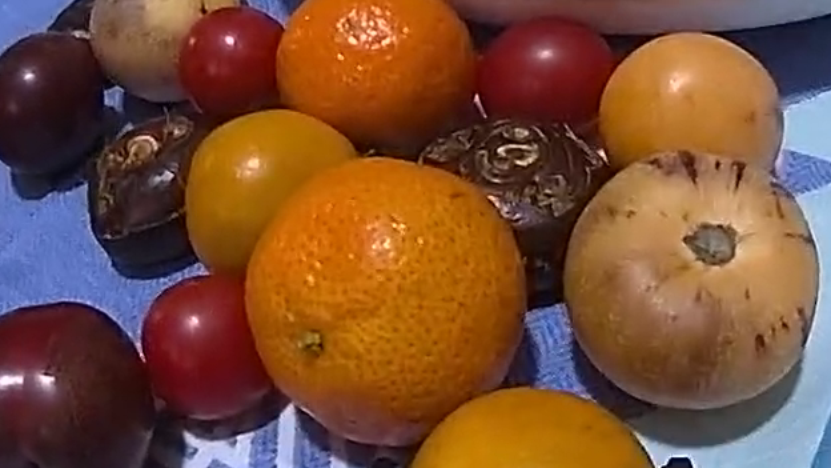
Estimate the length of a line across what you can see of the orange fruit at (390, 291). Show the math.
Actual span ≈ 4.5 cm
Endpoints: (271, 375), (500, 214)
Apparent span = √((500 - 271)² + (375 - 214)²) = 280 px
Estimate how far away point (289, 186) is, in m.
0.150
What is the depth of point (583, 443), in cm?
10.7
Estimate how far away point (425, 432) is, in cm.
12.9
